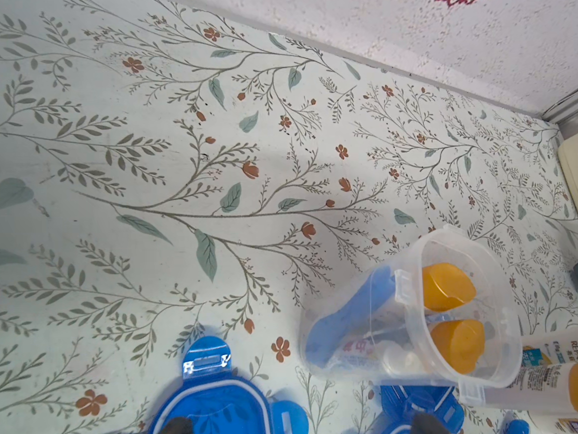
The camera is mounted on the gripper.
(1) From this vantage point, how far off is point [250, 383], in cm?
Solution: It's about 23.0 centimeters away.
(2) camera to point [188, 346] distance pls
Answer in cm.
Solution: Depth: 23.2 centimeters.
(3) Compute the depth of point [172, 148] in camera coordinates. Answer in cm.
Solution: It's roughly 28.7 centimeters from the lens.
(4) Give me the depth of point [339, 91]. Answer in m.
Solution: Around 0.403 meters.
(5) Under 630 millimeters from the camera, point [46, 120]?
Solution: Yes.
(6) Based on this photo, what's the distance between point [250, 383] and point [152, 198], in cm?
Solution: 14.6 centimeters or so.
